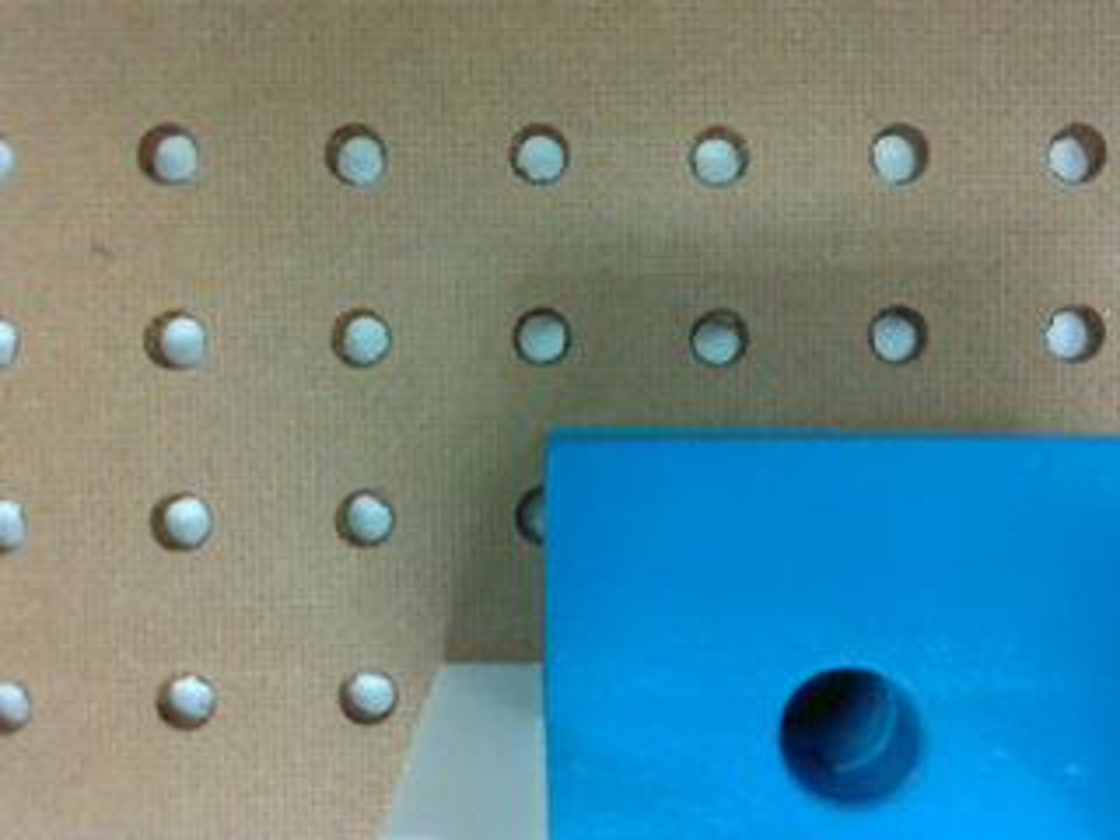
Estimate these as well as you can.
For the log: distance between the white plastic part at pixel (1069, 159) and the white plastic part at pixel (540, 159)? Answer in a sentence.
The direct distance between the white plastic part at pixel (1069, 159) and the white plastic part at pixel (540, 159) works out to 7.6 centimetres.
